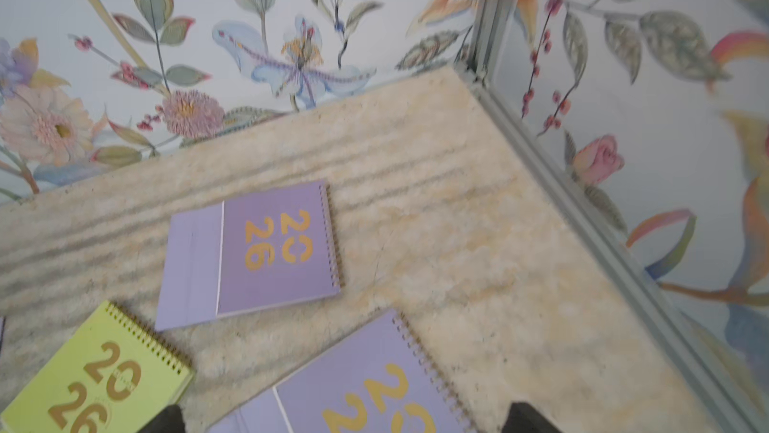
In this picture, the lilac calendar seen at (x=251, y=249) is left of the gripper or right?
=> My answer: left.
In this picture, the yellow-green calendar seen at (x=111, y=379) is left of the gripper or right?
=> My answer: left.
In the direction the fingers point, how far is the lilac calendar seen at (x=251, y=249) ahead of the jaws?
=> 28.7cm forward.
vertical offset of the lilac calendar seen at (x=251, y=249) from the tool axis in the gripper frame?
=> It's 9.0cm down.
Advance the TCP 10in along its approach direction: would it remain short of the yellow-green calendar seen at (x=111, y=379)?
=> no
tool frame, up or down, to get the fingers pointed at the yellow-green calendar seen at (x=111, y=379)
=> You'd move down.
